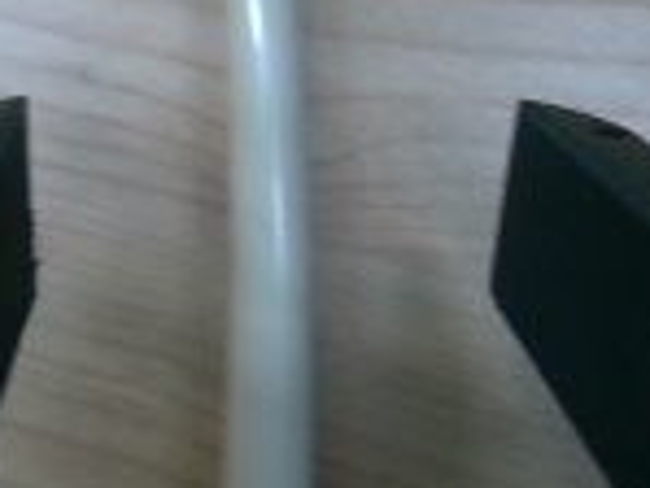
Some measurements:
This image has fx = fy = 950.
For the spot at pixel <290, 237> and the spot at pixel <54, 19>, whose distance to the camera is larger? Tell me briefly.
The spot at pixel <54, 19>, I'd say.

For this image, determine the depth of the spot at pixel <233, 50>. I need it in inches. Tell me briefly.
Roughly 4.9 in from the viewpoint.

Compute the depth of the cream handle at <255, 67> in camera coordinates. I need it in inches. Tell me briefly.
Roughly 4.8 in from the viewpoint.

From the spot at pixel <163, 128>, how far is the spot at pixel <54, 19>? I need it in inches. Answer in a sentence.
I get 0.9 in.

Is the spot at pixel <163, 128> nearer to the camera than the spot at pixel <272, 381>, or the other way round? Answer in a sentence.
The spot at pixel <272, 381> is nearer.

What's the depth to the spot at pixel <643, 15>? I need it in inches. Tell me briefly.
Estimated at 5.4 in.

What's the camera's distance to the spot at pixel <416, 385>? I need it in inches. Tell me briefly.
Approximately 4.8 in.

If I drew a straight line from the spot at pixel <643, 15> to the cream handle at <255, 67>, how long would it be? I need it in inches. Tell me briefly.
About 2.2 in, straight-line.

